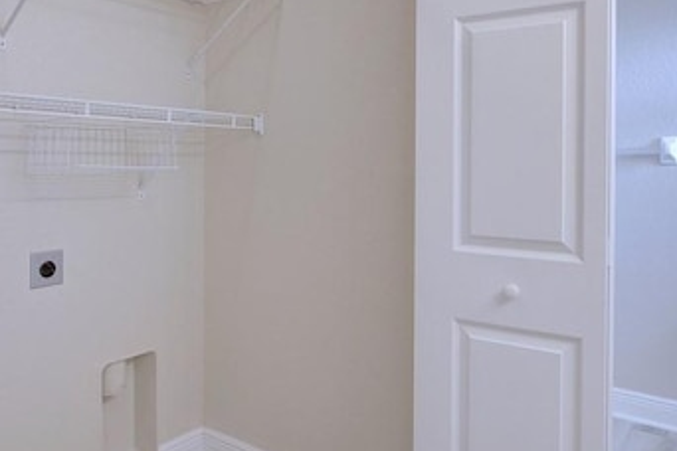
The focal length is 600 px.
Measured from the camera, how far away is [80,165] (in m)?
1.87

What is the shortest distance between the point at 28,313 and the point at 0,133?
57cm

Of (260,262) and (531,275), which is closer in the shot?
(531,275)

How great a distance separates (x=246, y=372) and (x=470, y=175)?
1231 millimetres

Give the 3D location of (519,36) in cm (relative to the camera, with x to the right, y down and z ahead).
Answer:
(44, -48, 152)

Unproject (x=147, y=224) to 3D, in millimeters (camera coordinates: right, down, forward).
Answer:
(-719, -5, 2177)

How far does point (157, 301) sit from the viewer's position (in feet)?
7.37

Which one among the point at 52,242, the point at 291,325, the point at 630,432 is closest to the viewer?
the point at 52,242

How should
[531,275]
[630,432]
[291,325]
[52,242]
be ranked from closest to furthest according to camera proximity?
1. [531,275]
2. [52,242]
3. [291,325]
4. [630,432]

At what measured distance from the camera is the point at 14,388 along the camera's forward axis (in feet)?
5.87

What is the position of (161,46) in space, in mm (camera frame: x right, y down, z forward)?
(-675, -680, 2162)

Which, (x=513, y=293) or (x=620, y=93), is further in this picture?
(x=620, y=93)

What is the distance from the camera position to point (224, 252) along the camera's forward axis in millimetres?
2373

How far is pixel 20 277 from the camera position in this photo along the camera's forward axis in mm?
1782

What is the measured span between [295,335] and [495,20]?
4.14 ft

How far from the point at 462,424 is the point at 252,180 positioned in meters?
1.11

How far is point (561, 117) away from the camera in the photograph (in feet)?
4.92

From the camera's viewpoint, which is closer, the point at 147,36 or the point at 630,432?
the point at 147,36

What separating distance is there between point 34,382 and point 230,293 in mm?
783

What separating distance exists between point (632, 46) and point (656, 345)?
140 cm

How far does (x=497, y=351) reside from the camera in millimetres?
1627

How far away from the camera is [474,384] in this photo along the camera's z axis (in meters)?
1.66

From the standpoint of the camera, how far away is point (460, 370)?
169cm
